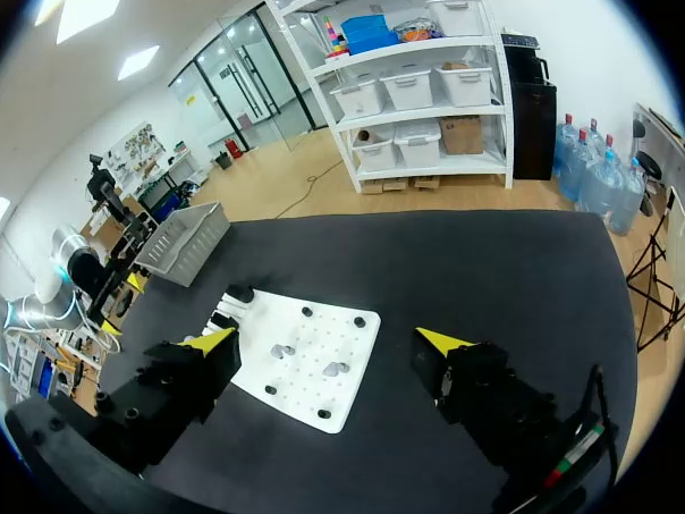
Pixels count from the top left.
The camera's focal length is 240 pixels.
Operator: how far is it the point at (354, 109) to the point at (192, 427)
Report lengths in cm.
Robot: 164.2 centimetres
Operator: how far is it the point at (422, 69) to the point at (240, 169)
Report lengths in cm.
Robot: 316.5 centimetres
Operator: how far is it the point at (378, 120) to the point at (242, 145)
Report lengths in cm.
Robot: 362.8 centimetres
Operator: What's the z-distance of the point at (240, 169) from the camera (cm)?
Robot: 338.0 centimetres
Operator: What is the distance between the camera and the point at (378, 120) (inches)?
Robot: 50.9 inches
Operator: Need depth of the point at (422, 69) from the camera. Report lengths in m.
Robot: 1.008 metres
